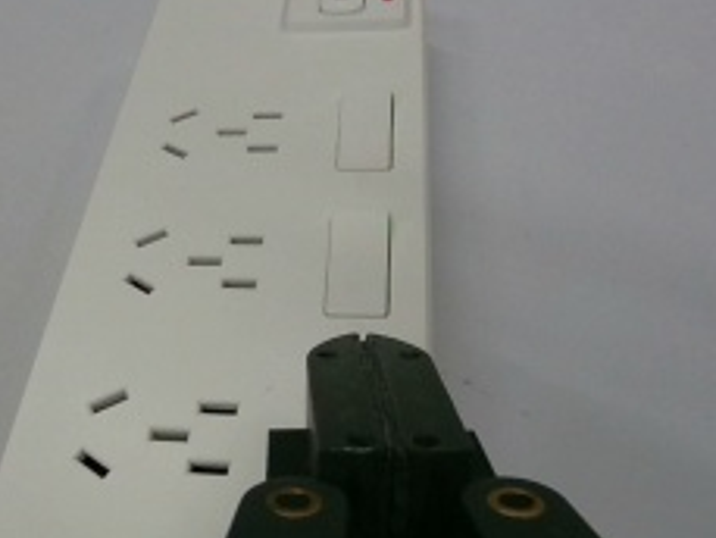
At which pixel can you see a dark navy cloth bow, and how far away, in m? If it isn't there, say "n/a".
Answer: n/a
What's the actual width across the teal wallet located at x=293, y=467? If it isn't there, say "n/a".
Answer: n/a
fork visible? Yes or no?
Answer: no
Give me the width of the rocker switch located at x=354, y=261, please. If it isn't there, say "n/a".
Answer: 0.014 m
